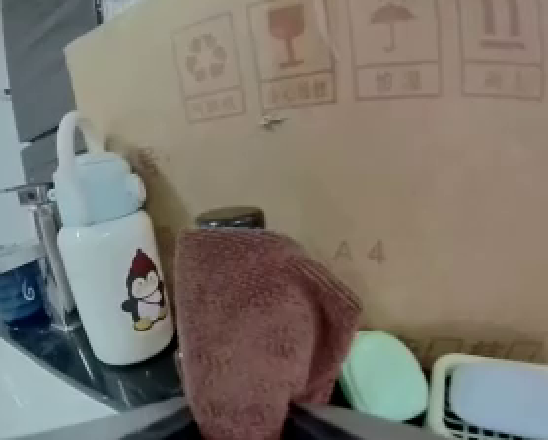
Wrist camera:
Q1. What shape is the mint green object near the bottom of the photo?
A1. It is a rounded, oval shape.

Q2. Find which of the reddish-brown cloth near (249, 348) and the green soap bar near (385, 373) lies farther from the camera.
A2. the green soap bar

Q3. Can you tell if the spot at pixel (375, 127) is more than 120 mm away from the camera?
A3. yes

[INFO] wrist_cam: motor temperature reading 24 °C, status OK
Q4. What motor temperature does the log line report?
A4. 24 °C

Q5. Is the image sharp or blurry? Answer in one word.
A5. Blurry

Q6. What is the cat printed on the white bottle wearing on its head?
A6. It's a penguin, wearing a red hat.

